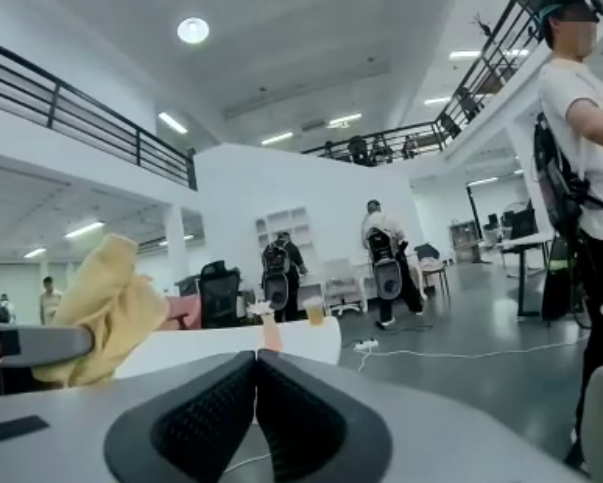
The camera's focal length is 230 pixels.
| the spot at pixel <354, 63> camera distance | 5.4 metres |
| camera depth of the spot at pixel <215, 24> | 3.3 metres |
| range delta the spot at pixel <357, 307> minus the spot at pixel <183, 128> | -1.7 metres |
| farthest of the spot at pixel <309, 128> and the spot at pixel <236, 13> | the spot at pixel <309, 128> |
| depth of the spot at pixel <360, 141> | 5.7 metres |
